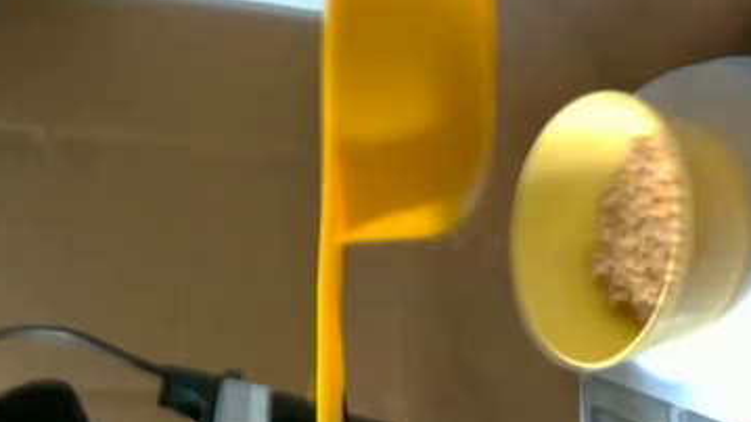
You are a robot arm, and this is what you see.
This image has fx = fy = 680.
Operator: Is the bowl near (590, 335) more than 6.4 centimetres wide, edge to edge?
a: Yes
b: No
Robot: a: Yes
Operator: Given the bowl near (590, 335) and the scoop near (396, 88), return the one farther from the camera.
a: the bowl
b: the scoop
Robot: a: the bowl
